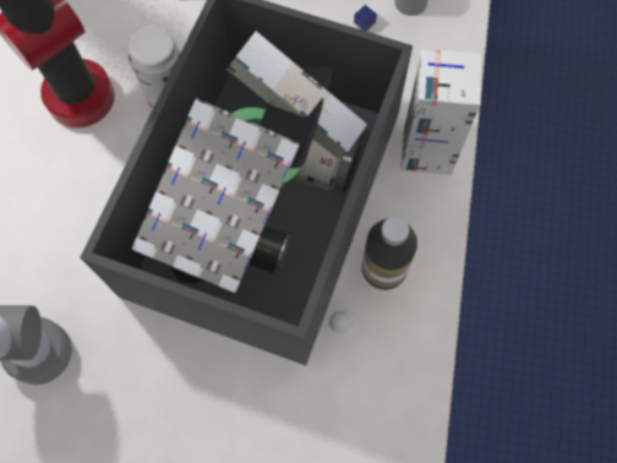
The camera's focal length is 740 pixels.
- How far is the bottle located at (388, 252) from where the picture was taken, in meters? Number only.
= 0.857
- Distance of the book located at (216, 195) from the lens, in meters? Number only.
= 0.850
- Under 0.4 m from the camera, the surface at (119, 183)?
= No
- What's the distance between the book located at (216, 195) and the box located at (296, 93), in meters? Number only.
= 0.159
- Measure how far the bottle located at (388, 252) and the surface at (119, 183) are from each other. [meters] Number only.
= 0.316
